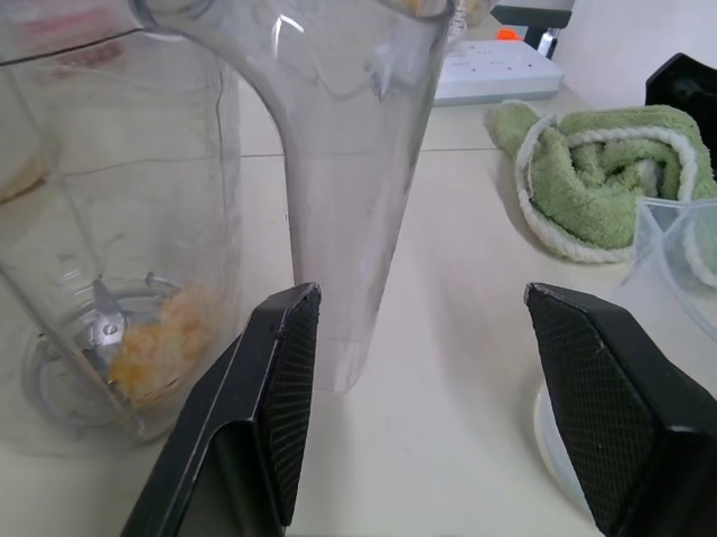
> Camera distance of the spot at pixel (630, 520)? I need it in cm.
6.3 cm
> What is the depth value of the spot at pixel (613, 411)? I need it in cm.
6.5 cm
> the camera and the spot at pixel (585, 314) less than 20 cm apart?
Yes
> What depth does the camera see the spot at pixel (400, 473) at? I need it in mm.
172 mm
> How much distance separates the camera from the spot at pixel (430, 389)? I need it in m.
0.199 m
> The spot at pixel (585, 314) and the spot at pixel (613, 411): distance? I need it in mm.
17 mm
